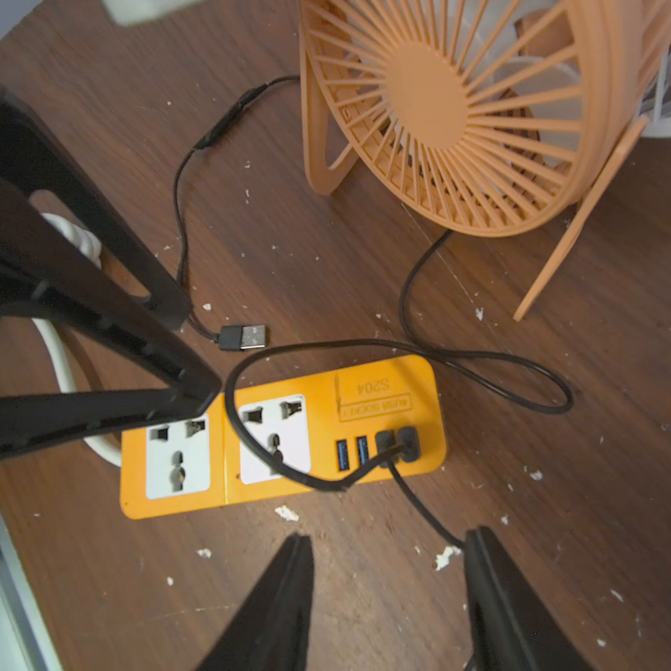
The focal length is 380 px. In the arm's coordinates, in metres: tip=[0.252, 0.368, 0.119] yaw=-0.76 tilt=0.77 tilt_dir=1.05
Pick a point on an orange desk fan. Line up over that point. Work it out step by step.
Orange desk fan: at (450, 117)
Where the gripper would land: (411, 506)
Offset right in the picture: about 0.025 m
Offset up in the picture: about 0.133 m
Picture right, in the arm's axes = (cos(yaw), sin(yaw)) = (cos(-0.76), sin(-0.76)) = (0.725, -0.689)
Picture up, in the arm's axes = (-sin(yaw), cos(yaw)) = (0.689, 0.725)
Move = offset right * picture right + offset up * picture up = 0.025 * (0.725, -0.689) + 0.133 * (0.689, 0.725) = (0.110, 0.079) m
Target = tip + move = (0.252, 0.368) + (0.110, 0.079) = (0.362, 0.447) m
Distance to move = sqrt(0.110^2 + 0.079^2) = 0.135 m
Lined up before the move (within 0.02 m)? 0.135 >= 0.02, so no
